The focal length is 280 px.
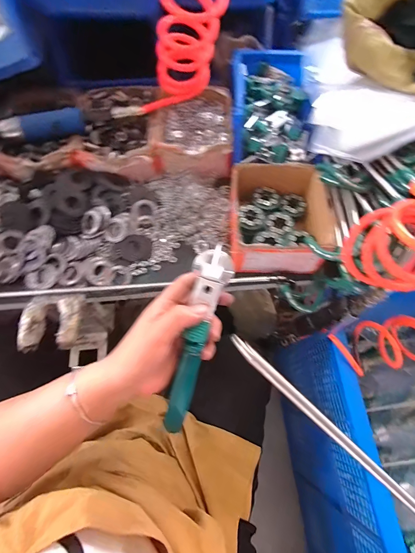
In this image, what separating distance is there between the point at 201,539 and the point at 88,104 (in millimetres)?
645

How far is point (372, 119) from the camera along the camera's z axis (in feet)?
1.222

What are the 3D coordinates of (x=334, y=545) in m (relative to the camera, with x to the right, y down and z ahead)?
(0.272, 0.575, 0.599)

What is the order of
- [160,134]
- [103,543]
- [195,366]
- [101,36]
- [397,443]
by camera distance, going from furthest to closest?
[397,443]
[101,36]
[160,134]
[195,366]
[103,543]

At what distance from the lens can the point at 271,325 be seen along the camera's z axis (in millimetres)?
728

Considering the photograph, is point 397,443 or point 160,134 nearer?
point 160,134

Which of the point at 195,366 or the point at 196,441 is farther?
the point at 196,441

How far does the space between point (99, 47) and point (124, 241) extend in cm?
45.5

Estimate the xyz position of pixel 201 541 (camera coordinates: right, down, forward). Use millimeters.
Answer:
(-6, 258, 274)

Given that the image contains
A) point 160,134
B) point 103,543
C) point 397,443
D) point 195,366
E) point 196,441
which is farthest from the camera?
point 397,443

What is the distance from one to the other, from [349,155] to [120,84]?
16.59 inches

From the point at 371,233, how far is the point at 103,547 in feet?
1.216

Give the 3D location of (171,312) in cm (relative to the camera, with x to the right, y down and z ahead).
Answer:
(-3.4, 3.3, 26.1)

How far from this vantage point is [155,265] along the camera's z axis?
44.4 cm

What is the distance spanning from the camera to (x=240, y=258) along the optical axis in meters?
0.407

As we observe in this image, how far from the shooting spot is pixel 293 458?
80.2 cm

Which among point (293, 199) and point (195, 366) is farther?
point (293, 199)

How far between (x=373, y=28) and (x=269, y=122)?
17.6 centimetres

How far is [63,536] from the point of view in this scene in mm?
200

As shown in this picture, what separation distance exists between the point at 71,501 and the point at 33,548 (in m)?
0.053

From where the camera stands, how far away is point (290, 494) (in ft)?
2.603

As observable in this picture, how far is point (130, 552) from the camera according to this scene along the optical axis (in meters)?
0.223

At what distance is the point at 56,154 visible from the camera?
459 mm
